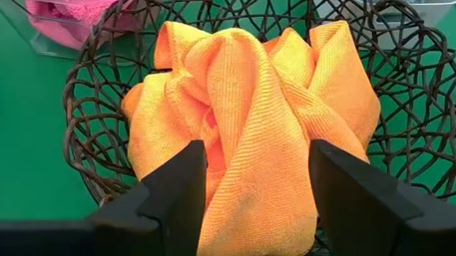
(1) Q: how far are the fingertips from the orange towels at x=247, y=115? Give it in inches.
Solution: About 3.2 inches.
